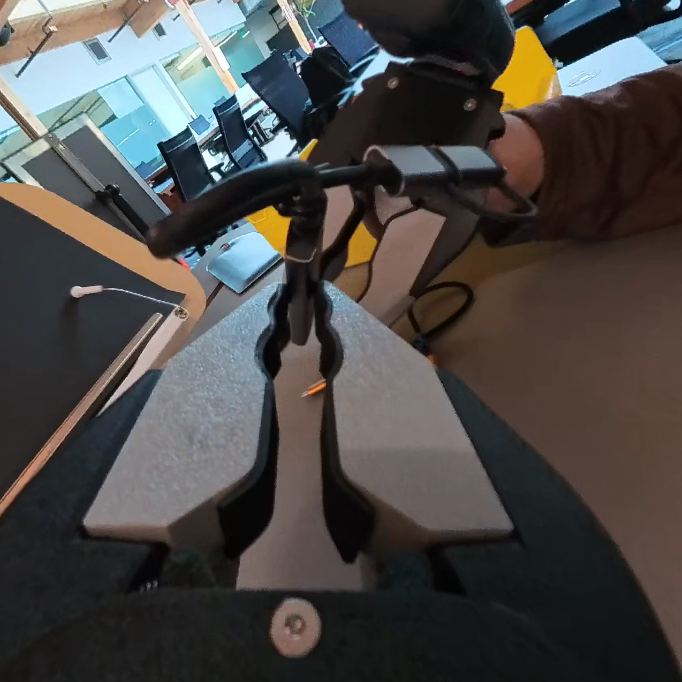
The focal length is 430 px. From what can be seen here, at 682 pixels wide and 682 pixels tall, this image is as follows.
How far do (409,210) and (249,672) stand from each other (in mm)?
201

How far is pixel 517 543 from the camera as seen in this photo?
0.218ft

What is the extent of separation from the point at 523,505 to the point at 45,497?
0.247ft

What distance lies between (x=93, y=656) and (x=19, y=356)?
332mm

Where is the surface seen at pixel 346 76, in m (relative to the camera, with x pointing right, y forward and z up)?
(0.009, 1.954, 1.226)

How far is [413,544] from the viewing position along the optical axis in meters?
0.07

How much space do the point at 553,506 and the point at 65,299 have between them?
15.28 inches

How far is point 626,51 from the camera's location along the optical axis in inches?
21.01

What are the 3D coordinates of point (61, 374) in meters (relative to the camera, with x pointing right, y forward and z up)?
(-0.213, 0.308, -0.024)

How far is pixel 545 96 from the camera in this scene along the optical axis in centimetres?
45.1

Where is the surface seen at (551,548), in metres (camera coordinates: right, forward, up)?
(0.029, 0.066, -0.029)

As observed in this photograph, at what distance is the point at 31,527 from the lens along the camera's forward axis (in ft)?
0.20

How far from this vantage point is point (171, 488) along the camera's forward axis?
0.07m

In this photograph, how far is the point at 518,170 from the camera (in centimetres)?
27.0

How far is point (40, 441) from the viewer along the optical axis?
0.28 metres

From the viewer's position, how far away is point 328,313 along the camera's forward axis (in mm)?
115

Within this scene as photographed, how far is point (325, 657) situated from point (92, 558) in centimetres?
3.5
